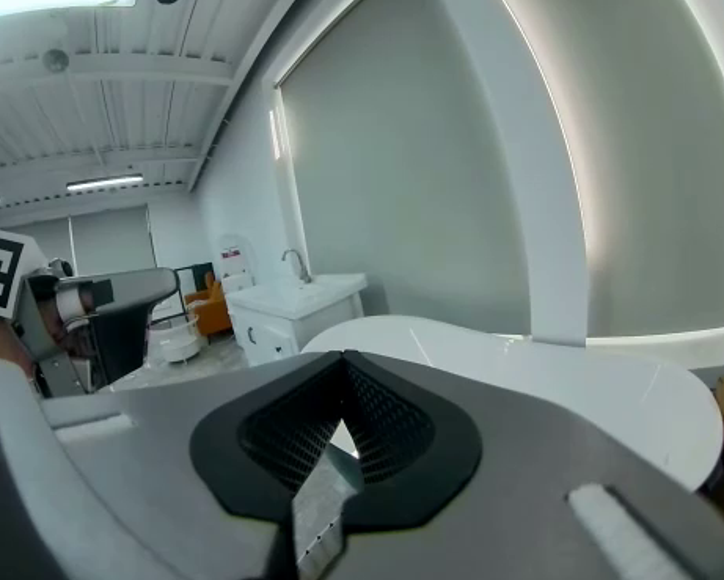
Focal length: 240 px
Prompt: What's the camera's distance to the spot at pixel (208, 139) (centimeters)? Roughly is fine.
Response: 226 cm.

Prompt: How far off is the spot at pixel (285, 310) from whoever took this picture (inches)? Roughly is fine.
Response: 41 in.

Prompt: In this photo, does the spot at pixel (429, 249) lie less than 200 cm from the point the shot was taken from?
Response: Yes.

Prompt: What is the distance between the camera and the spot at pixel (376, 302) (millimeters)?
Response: 1533 mm.

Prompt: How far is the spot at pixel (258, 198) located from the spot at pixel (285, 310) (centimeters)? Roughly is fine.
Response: 144 cm.

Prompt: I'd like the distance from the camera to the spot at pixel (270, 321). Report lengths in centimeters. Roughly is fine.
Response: 120 cm.

